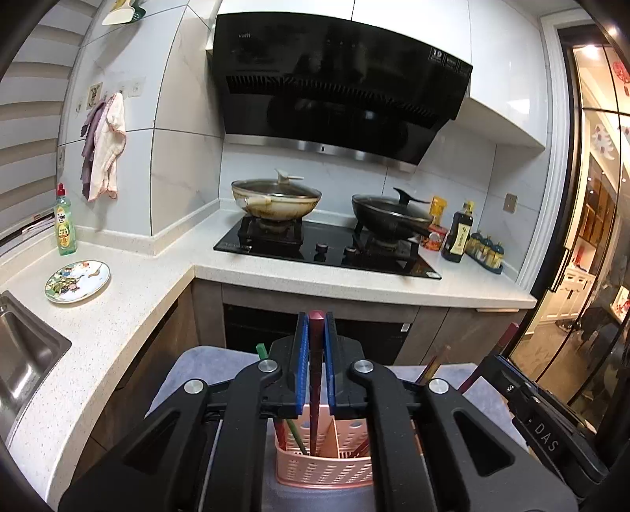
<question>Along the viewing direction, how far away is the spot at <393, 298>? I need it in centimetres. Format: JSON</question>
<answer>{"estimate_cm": 65.6}</answer>
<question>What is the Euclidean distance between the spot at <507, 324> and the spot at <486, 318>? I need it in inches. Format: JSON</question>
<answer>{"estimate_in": 6.9}</answer>
